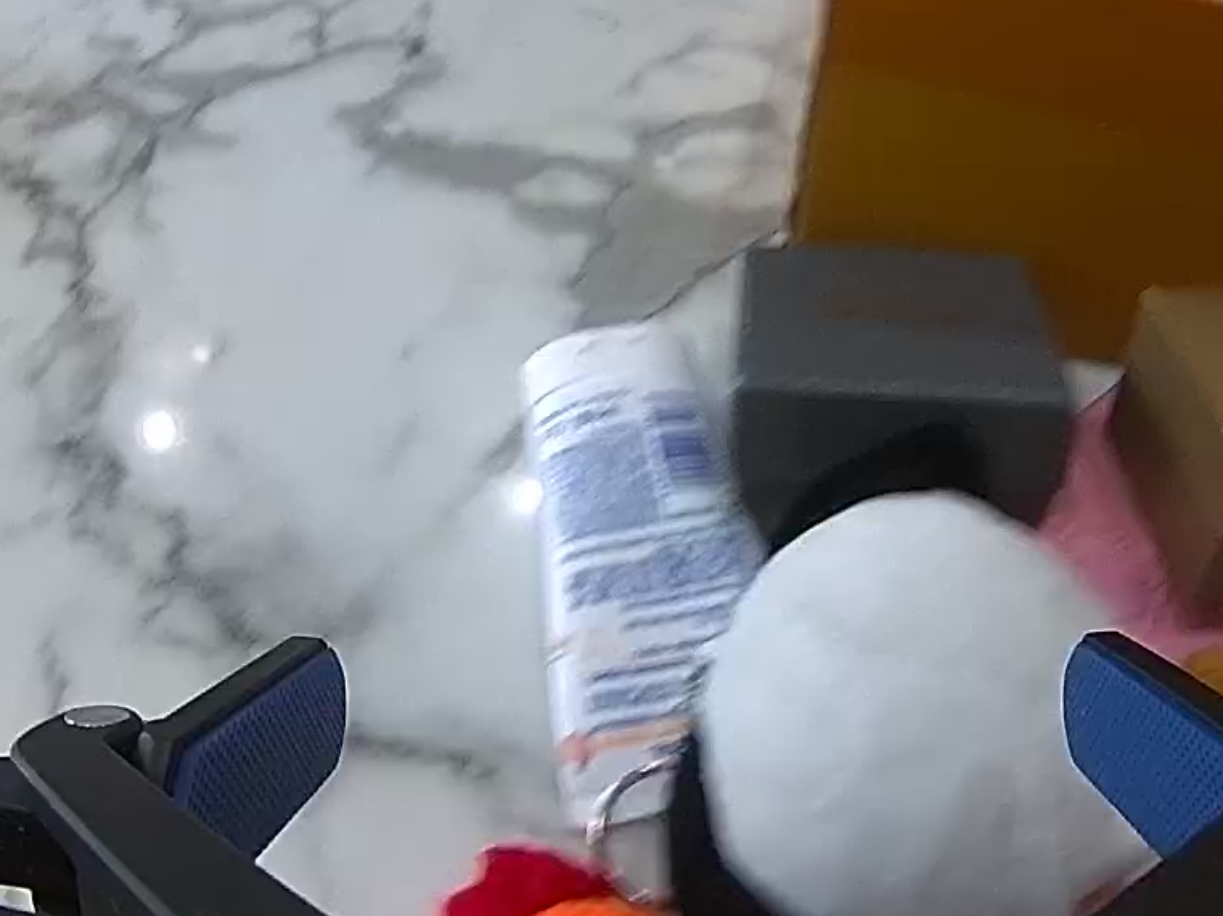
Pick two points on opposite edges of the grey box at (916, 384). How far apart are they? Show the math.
Physical size ≈ 7.0 cm
Edge pixels: (737, 393), (1063, 377)
Size in the image = √((1063 − 737)² + (393 − 377)²) = 326 px
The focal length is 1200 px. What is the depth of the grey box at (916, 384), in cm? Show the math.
Depth = focal length × physical size / size in the image = 1200 × 7.0 / 326 = 25.8 cm
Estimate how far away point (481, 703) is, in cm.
24.7
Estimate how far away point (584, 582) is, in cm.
25.1
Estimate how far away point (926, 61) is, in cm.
26.9
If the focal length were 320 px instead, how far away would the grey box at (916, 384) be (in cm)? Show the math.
Depth = focal length × physical size / size in the image = 320 × 7.0 / 326 = 6.9 cm
